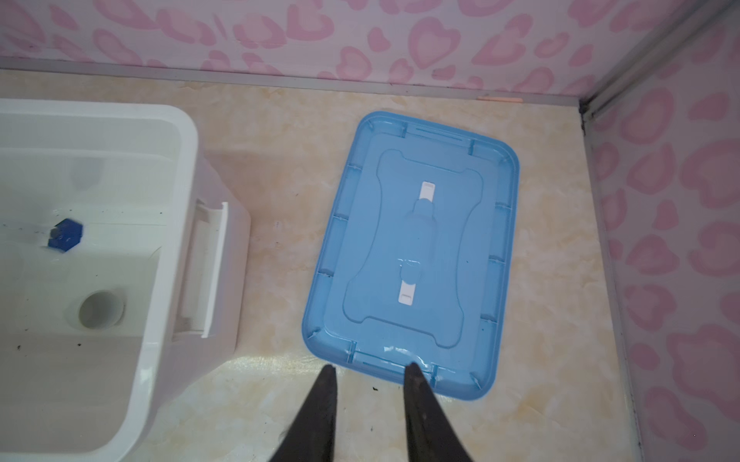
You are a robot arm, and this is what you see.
Suppose the white bin near (x=106, y=166) gets nudged to the left in the picture; would it end up more centred?
no

Coming at the blue lid from the side opposite the gripper: is that from the right or left in the image?
right

If this photo were printed on thin paper, held up to a light and viewed from the back, on which side would the white bin near (x=106, y=166) be: left or right?
right

